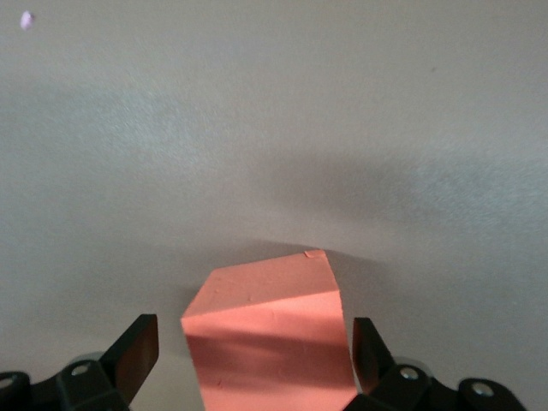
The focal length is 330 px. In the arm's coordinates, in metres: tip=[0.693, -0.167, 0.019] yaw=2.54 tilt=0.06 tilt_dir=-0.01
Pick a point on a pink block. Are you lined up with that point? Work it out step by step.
Pink block: at (263, 323)
Going straight down, the gripper lands at: (255, 334)
Gap right in the image ≈ 0.007 m
Gap up in the image ≈ 0.023 m
Image right, in the arm's axes = (cos(yaw), sin(yaw)) = (cos(2.54), sin(2.54)) = (-0.824, 0.566)
Image up, in the arm's axes = (-sin(yaw), cos(yaw)) = (-0.566, -0.824)
Move = gap right * image right + gap up * image up = 0.007 * (-0.824, 0.566) + 0.023 * (-0.566, -0.824) = (-0.019, -0.015) m
New position = tip + move = (0.693, -0.167) + (-0.019, -0.015) = (0.674, -0.182) m
Length of the move = sqrt((-0.019)^2 + (-0.015)^2) = 0.024 m
Lined up (within 0.02 m)? 0.024 >= 0.02, so no
